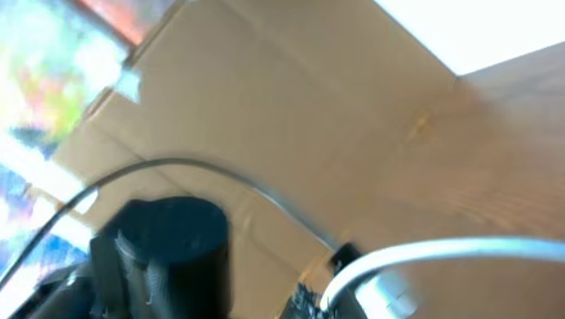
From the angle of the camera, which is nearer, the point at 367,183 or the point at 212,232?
the point at 212,232

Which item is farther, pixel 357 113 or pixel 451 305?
pixel 357 113

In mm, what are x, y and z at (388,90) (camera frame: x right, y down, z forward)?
(251, -161, 970)

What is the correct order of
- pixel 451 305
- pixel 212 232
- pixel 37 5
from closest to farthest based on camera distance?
pixel 212 232 → pixel 451 305 → pixel 37 5

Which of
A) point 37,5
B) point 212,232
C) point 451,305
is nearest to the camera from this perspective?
point 212,232

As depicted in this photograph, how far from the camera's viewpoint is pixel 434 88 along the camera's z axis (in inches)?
38.73

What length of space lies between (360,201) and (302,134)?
20.8 cm

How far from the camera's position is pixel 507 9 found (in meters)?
0.702

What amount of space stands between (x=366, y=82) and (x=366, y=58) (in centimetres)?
5.6

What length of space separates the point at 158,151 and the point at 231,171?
163mm

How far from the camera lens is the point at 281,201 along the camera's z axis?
95.1 cm

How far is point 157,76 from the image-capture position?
0.918 m

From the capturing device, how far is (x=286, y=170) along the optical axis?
95.1 centimetres

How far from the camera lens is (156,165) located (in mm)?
923

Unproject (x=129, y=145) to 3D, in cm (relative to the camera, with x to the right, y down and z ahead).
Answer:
(-32.7, -2.8, 91.6)

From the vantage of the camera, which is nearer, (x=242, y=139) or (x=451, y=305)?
(x=451, y=305)

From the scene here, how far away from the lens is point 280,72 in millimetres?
942

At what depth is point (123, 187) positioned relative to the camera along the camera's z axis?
3.012 ft

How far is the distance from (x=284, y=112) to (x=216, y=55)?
0.192m

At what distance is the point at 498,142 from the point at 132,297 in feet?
1.913

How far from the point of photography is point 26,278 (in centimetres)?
90.4

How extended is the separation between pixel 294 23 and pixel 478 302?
710 mm

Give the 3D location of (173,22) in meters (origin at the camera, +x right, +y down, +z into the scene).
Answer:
(-0.231, -0.294, 0.919)
